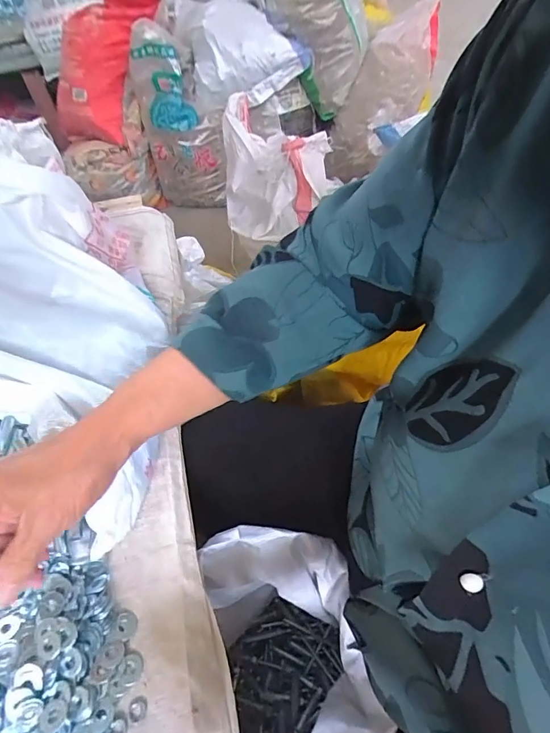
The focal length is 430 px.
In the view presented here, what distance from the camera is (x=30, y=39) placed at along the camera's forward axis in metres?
1.62

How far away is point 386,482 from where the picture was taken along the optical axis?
298mm

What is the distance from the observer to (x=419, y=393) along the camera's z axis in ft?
0.99

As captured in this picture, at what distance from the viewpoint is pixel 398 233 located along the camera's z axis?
26.7 centimetres

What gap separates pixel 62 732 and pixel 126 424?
20.8cm

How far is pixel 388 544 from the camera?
294mm

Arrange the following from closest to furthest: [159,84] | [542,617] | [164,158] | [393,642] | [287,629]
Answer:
1. [542,617]
2. [393,642]
3. [287,629]
4. [159,84]
5. [164,158]

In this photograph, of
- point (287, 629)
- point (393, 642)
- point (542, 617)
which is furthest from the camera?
point (287, 629)

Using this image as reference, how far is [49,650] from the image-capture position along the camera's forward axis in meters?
0.31

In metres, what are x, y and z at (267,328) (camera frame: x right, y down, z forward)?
(-0.006, -0.030, 0.340)

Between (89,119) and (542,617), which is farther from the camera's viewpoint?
(89,119)

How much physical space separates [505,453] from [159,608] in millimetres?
282

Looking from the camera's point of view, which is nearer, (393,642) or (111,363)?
(393,642)

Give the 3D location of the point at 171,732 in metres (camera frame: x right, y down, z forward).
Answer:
(-0.070, 0.249, 0.292)

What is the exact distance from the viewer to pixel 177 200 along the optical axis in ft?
5.22

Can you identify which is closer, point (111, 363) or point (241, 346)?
point (241, 346)

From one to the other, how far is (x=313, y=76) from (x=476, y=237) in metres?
1.51

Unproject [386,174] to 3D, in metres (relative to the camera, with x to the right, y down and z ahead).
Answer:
(0.070, -0.121, 0.270)

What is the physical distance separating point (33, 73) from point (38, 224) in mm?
1845

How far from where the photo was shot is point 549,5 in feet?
0.60

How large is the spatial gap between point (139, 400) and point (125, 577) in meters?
0.16

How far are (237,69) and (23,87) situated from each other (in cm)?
109.3

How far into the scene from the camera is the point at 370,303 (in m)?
0.33
